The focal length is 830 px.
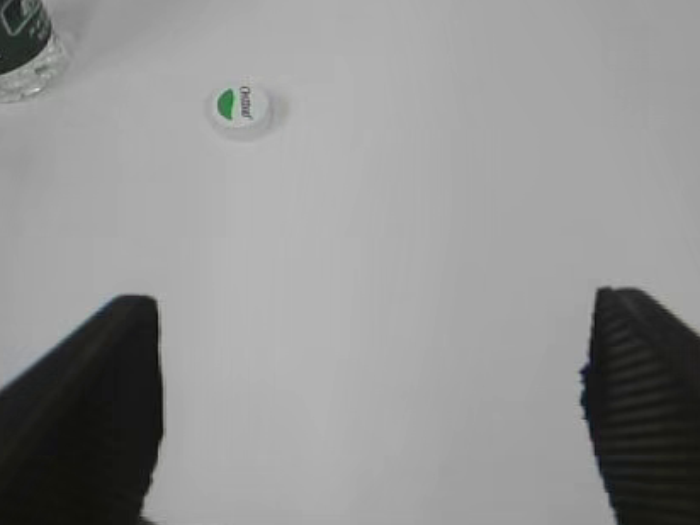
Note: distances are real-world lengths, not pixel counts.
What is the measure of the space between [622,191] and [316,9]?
0.204 metres

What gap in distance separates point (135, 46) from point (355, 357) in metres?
0.226

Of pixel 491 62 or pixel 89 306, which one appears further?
pixel 491 62

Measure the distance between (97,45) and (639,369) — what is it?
1.403 feet

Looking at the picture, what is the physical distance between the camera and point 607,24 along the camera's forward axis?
46.6cm

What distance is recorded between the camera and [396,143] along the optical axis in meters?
0.427

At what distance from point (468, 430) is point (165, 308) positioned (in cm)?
14.4

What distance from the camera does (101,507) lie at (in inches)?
4.00

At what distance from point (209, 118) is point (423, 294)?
5.90 inches

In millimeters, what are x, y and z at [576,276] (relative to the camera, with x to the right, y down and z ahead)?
(105, 6, 386)

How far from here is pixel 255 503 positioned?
0.340 metres

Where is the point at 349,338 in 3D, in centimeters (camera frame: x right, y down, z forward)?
(0.0, 3.3, 37.3)

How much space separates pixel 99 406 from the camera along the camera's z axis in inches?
3.90

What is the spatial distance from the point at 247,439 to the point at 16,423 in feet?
0.891

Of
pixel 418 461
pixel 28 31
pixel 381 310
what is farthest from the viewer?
pixel 28 31

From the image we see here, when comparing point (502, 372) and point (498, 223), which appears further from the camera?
point (498, 223)

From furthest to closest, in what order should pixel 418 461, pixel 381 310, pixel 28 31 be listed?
pixel 28 31
pixel 381 310
pixel 418 461

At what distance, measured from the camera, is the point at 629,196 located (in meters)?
0.407

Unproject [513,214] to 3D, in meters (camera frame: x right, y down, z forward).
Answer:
(0.080, -0.023, 0.403)

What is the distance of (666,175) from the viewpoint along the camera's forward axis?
1.352 ft

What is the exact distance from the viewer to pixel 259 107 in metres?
0.429

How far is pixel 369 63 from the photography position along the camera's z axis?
0.455 m

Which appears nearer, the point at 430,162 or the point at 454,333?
the point at 454,333
